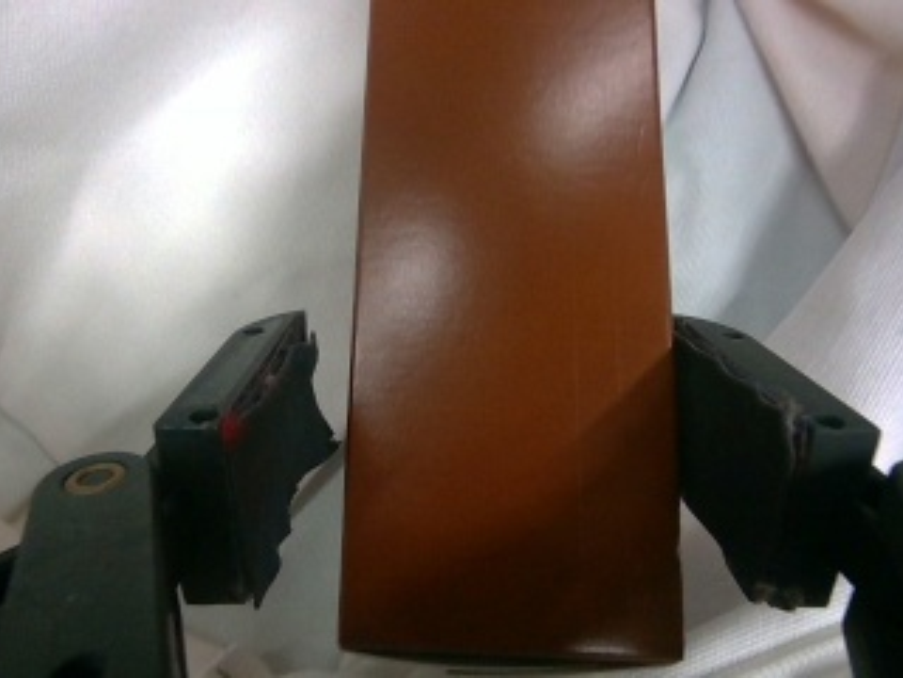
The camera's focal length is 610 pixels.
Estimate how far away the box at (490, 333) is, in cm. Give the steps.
True size ≈ 4.3 cm
Endpoints: (356, 333), (673, 333)
Size in the image = 673 - 356 = 317 px
Distance = focal length × true size / size in the image = 610 × 4.3 / 317 = 8.3 cm
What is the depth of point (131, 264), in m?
0.15
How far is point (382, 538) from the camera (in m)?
0.08
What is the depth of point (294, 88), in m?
0.16
